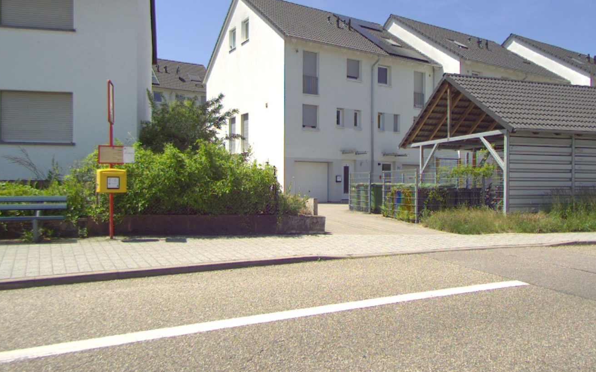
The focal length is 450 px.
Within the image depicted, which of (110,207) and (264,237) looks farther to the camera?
(264,237)

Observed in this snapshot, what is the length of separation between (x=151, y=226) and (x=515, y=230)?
29.5 feet

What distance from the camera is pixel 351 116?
25174 mm

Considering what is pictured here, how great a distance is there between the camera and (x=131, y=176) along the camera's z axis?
9.23 metres

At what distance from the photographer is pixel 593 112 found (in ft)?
49.3

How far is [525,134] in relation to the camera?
43.8 ft

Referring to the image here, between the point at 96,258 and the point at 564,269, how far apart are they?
24.8 ft

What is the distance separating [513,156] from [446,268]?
739cm

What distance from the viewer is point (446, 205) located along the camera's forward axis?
44.0 ft

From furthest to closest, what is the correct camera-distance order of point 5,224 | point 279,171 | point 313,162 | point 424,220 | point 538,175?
point 313,162 → point 279,171 → point 538,175 → point 424,220 → point 5,224

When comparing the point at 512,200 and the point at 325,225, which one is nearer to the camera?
the point at 325,225

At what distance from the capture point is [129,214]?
9.04m

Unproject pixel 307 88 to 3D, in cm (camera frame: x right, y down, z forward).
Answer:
(50, -502, 2386)

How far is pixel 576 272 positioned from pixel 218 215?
21.9ft

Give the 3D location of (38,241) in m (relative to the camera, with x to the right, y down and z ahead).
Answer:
(-4.64, 0.96, 7.95)

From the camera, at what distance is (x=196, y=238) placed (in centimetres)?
904

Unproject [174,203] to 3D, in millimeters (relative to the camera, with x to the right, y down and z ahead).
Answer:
(-2646, 351, 9509)

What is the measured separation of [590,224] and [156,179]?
37.9 ft

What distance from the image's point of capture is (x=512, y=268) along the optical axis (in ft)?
24.5

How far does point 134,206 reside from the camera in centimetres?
910

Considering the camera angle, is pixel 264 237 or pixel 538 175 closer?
pixel 264 237

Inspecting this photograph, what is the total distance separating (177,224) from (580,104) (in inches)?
553

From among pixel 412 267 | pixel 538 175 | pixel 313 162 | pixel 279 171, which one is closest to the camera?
pixel 412 267
